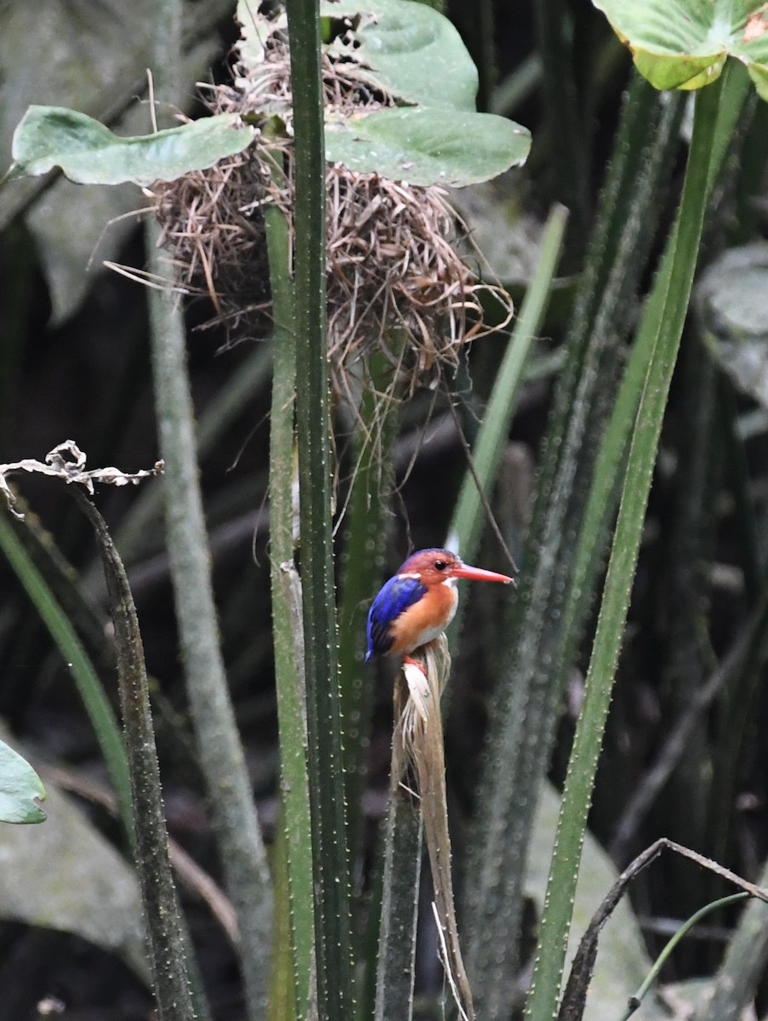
Distance, the hanging straw nest at (365, 234) to the kingfisher at (418, 602), in centimeters? Format: JSON
Answer:
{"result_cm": 24.8}
how far is the spot at (421, 794) from the broad green leaf at (120, 153) in real life
Give it in centimeters. Format: JSON
Answer:
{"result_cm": 39.8}
Find the distance between the hanging straw nest at (365, 234) and the camera. Give it in centimeters. Format: JSON
Answer:
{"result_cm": 121.1}
depth from camera for the broad green leaf at (120, 153)
Give it in centimeters. Format: JSON
Answer:
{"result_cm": 108.7}
depth from camera for the spot at (401, 327)
Give it in centimeters. Format: JSON
Answer:
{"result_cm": 122.2}
The spot at (415, 590) to the spot at (401, 327), how far, in centimeters? Format: JSON
Answer:
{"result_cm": 18.9}
